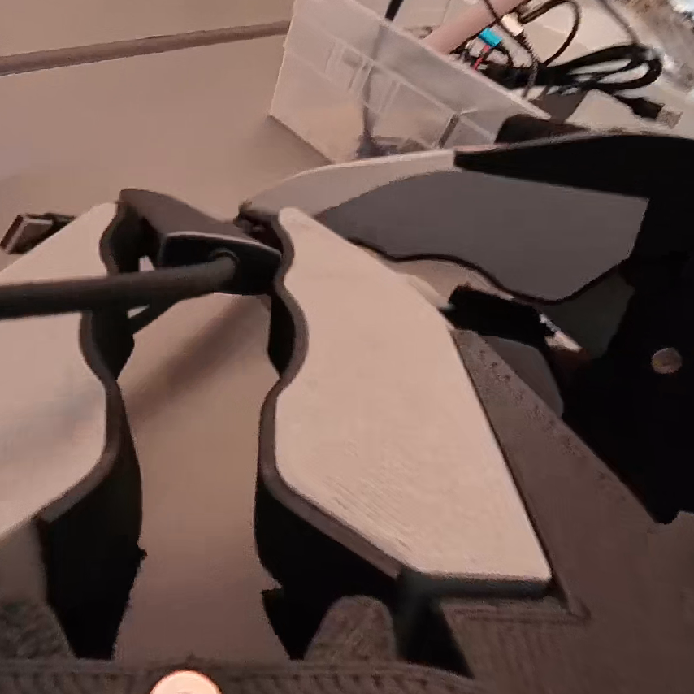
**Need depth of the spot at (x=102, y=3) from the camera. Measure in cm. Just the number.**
50

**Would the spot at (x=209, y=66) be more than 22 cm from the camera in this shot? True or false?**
true

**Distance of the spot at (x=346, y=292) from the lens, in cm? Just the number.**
10

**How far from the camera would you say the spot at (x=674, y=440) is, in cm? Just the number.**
18

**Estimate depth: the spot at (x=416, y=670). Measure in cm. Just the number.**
6

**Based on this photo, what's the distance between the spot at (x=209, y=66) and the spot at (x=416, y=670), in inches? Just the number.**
20

